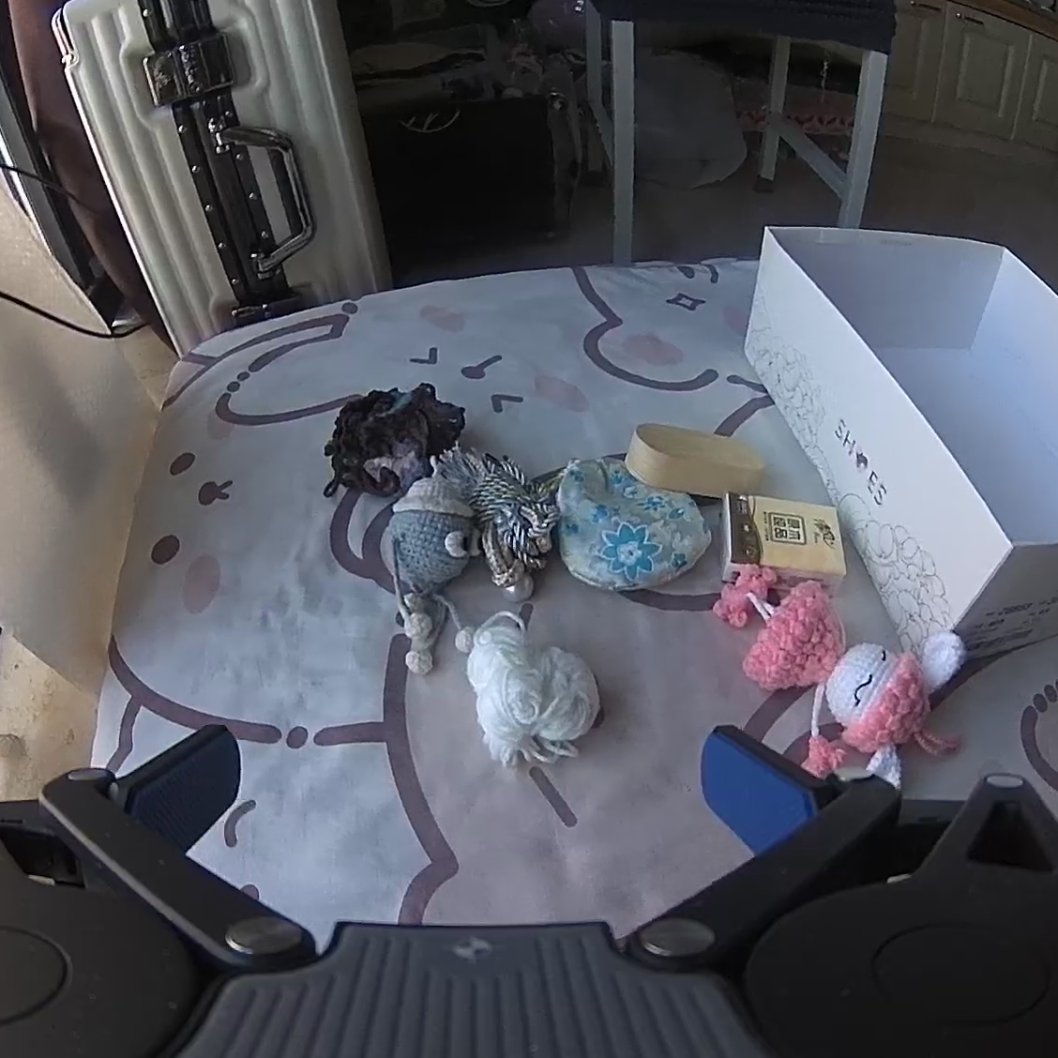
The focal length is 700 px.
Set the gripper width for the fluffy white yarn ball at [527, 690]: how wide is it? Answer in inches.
2

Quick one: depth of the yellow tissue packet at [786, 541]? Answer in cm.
38

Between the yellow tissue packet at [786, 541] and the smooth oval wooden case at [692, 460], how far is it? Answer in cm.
7

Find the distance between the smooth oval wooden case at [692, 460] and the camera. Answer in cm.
40

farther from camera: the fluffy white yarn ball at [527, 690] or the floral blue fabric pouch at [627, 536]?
floral blue fabric pouch

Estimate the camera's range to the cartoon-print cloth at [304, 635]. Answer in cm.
40

